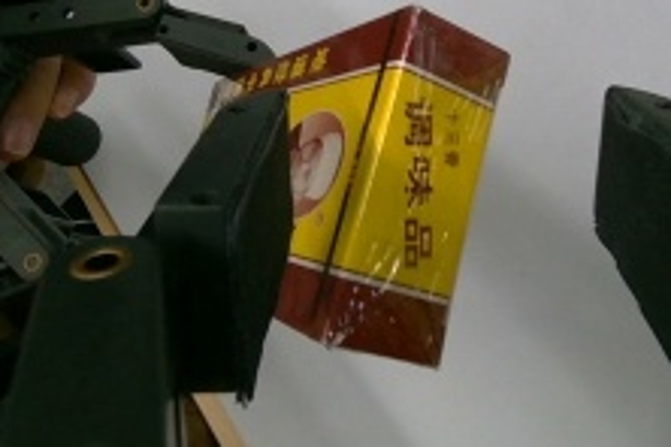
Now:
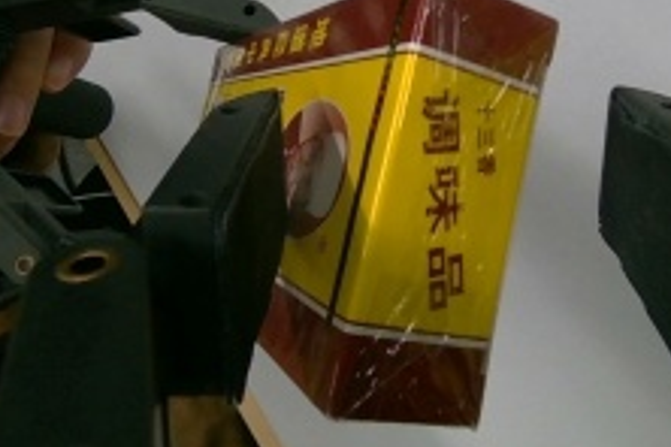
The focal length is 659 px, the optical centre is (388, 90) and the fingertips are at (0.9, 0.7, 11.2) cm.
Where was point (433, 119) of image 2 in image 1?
[413, 119]
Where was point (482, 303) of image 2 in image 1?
[445, 266]
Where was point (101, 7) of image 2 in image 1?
[116, 38]
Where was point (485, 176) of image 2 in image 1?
[450, 167]
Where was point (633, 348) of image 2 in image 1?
[582, 348]
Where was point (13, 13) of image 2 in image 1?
[36, 39]
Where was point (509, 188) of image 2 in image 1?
[468, 178]
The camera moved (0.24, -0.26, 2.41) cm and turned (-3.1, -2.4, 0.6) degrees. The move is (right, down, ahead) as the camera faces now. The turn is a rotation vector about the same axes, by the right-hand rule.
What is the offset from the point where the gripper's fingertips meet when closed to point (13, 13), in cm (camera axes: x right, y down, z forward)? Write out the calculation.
In image 1: (36, 39)
Lens distortion: small
Corrected for the turn = (36, 39) rotated by (3.1, 2.4, -0.6) degrees = (68, 8)
Shift in x = 68 − 13 = 55 px
Pixels from centre = 68 − 388 = -320 px
Depth = (focal length × move right − pixels from centre × move ahead) / shift = (659 × 0.24 − (-320) × 2.41) / 55 = (158.16 − (-771.2)) / 55 = 929.36 / 55 = 16.9 cm
Right of the camera = (x − centre x) × depth / focal length = (13 − 388) × 16.9 / 659 = -9.6 cm
Down from the camera = (y − centre y) × depth / focal length = (13 − 90) × 16.9 / 659 = -2.0 cm
Offset = (right, down, depth) − fingertips = (-9.6, -2.0, 16.9) − (0.9, 0.7, 11.2) = (-10.5, -2.7, 5.7) cm
Would the fingertips close on that exact spot? no
